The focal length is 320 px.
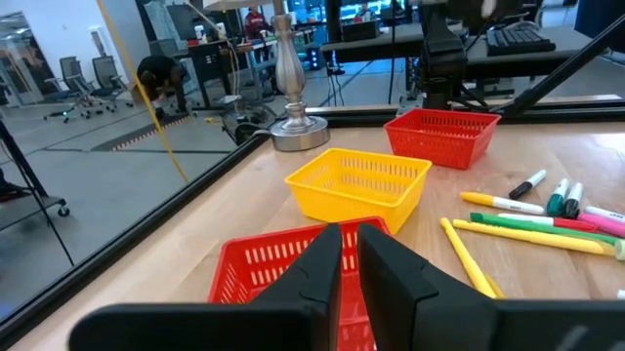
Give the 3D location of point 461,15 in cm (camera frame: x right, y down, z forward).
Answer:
(17.3, -19.4, 37.1)

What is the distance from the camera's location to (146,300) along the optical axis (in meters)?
0.334

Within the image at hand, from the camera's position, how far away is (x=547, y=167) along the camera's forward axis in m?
0.460

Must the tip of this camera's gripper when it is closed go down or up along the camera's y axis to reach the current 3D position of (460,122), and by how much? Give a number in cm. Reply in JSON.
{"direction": "up", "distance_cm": 11.9}

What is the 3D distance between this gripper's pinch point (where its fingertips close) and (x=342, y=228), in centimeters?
19.7

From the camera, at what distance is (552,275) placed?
0.286 metres

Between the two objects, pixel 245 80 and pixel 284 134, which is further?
pixel 245 80

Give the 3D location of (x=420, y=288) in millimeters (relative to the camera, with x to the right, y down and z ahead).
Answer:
(21, 22, 62)

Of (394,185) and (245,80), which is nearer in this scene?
(394,185)

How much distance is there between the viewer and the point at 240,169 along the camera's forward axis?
620 mm

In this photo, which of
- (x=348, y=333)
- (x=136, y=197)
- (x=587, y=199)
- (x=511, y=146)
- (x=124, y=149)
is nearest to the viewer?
(x=348, y=333)

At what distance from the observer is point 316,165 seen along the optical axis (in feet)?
1.502

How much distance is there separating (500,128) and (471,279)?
1.416 feet

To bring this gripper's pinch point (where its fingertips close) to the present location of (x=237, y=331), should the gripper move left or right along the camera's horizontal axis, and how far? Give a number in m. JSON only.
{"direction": "left", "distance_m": 0.019}

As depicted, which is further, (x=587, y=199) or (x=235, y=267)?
(x=587, y=199)

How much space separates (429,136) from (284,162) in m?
0.270

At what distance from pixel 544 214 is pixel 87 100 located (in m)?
6.524

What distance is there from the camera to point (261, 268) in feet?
1.025

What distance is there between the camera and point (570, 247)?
30.7 centimetres

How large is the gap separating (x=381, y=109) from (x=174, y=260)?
582 millimetres

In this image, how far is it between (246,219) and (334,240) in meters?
0.377

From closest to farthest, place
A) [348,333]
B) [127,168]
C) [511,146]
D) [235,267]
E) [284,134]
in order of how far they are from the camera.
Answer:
[348,333], [235,267], [511,146], [284,134], [127,168]

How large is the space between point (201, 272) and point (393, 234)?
0.225 m

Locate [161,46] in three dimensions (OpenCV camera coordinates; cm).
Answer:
(-200.5, -173.4, 410.2)

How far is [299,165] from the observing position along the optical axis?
59.3 cm

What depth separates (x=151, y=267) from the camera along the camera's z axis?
1.260 ft

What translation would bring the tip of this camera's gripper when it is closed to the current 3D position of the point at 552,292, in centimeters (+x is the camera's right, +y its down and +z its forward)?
(19.5, 8.0, 16.2)
